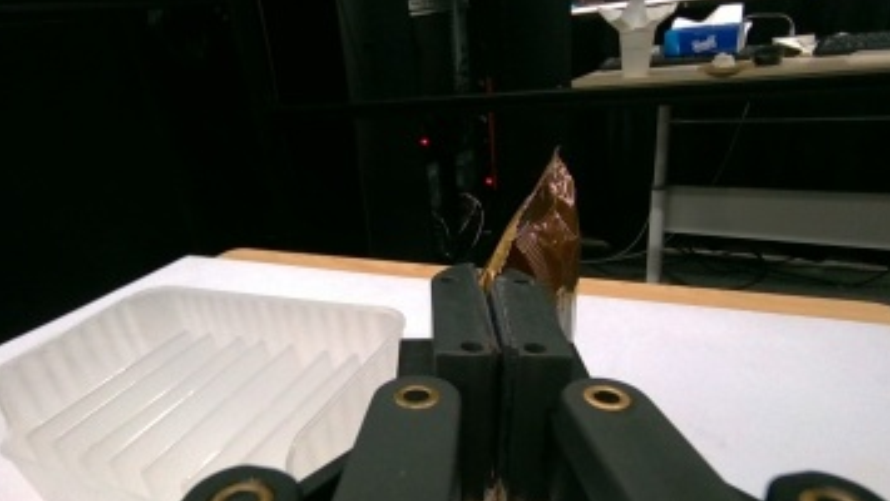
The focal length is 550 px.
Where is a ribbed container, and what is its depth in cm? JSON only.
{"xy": [201, 382], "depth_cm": 36.9}
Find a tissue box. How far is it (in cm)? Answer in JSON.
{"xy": [705, 38], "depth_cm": 122.7}
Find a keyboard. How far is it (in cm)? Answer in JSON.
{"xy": [866, 38], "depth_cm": 110.8}
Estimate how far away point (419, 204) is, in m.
1.760
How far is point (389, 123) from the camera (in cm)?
155.8
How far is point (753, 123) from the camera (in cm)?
150.4
